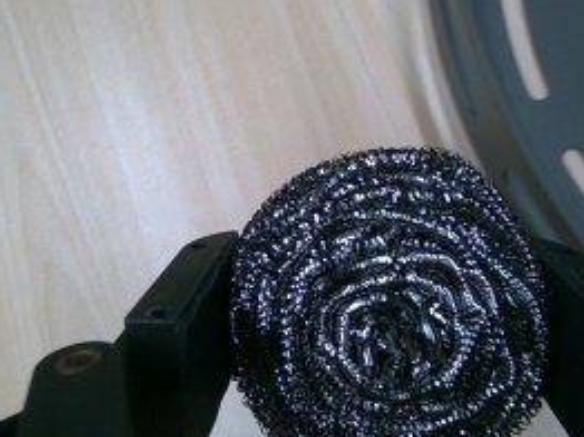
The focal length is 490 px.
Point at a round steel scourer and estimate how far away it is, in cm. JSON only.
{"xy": [391, 328], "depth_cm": 7.2}
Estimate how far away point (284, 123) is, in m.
0.18
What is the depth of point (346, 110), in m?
0.18
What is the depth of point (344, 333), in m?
0.07
